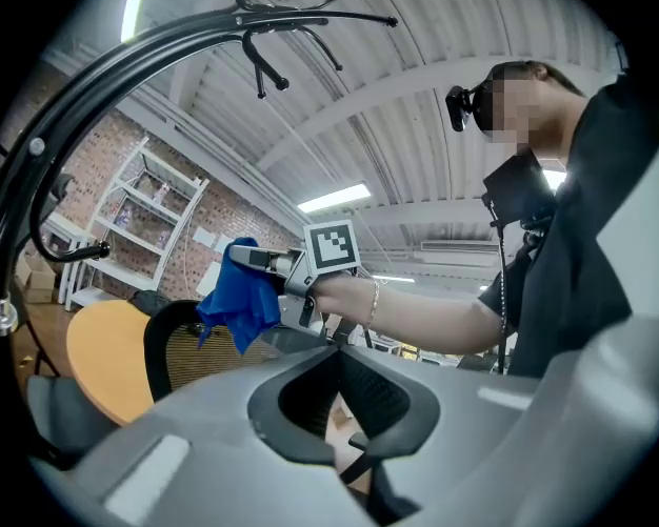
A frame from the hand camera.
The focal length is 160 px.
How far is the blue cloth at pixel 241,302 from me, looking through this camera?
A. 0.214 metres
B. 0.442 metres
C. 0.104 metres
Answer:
A. 0.214 metres
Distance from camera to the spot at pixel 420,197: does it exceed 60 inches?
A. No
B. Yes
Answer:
B. Yes
